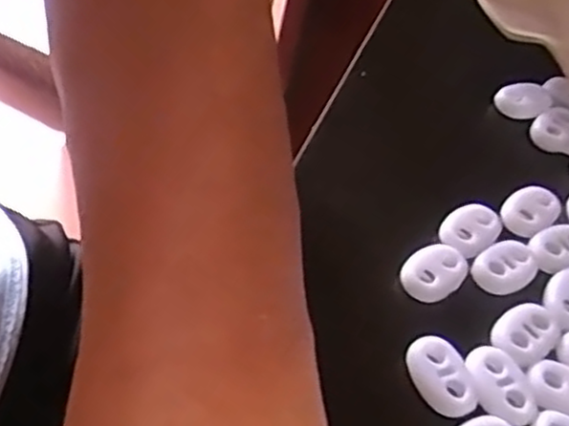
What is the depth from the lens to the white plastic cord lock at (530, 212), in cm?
24.9
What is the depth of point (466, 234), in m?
0.24
